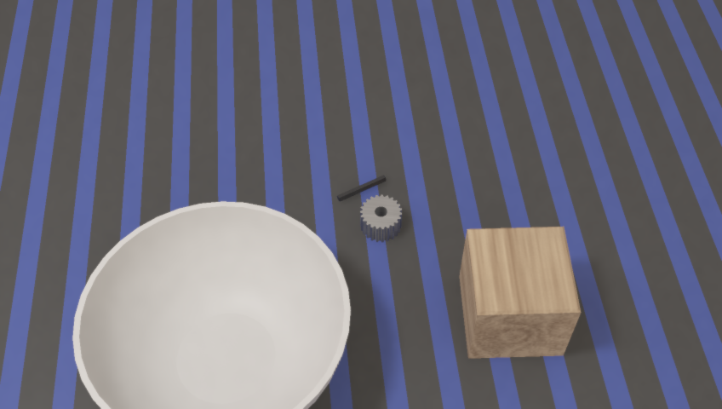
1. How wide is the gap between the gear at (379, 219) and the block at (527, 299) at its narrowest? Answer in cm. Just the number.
4
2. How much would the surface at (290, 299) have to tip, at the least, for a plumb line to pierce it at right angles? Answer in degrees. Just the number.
45
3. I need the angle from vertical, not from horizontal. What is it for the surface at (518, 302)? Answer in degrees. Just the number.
90
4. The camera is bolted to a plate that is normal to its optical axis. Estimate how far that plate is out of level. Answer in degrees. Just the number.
36
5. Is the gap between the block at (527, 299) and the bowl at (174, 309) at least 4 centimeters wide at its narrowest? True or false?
true
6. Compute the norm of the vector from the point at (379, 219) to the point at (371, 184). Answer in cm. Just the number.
3
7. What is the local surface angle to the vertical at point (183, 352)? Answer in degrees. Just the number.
90
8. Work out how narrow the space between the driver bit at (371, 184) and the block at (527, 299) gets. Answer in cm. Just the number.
8
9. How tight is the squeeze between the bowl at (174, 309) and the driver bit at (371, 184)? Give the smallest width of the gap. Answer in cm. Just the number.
6
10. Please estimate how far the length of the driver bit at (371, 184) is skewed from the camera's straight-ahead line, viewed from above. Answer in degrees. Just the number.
62
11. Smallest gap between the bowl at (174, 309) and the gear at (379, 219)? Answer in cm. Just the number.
5
